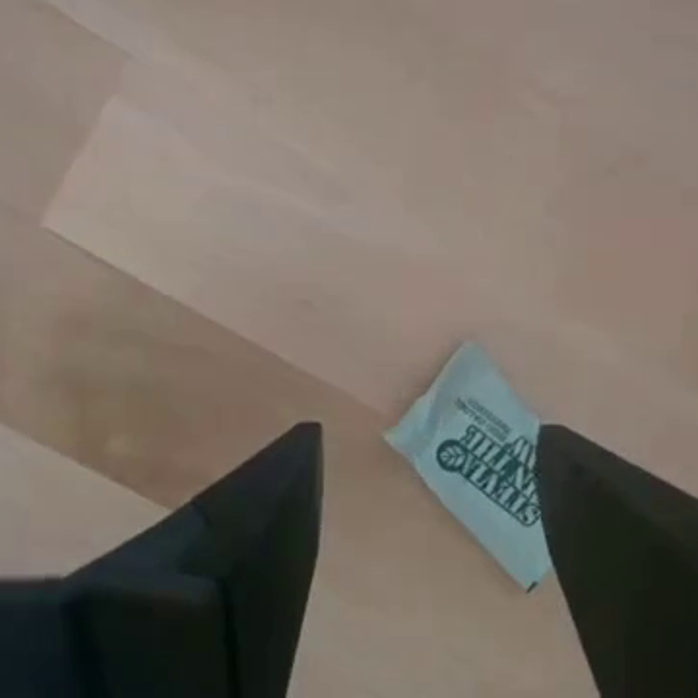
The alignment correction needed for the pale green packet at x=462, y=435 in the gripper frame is 13 millimeters right and 25 millimeters down.
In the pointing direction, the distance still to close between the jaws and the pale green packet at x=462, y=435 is 53 millimeters.
